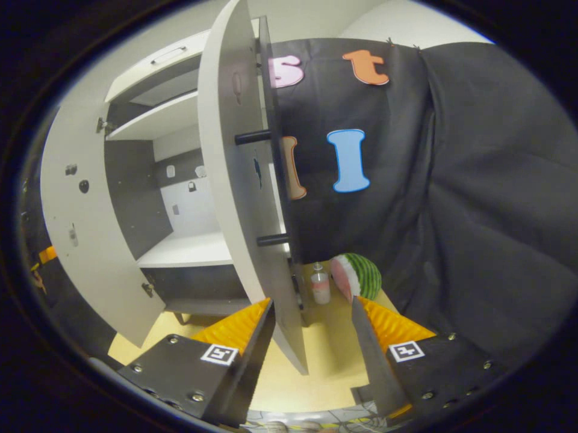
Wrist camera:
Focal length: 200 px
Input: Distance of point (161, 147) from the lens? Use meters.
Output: Roughly 0.511 meters from the viewpoint.
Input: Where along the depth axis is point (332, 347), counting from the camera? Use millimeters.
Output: Depth: 370 millimeters.
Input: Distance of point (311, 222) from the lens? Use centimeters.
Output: Point (311, 222) sits about 71.1 centimeters away.
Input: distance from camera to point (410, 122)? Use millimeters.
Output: Roughly 546 millimeters from the viewpoint.
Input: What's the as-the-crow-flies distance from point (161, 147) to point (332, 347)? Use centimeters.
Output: approx 85.6 centimeters
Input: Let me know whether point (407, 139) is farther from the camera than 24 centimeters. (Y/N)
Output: Y
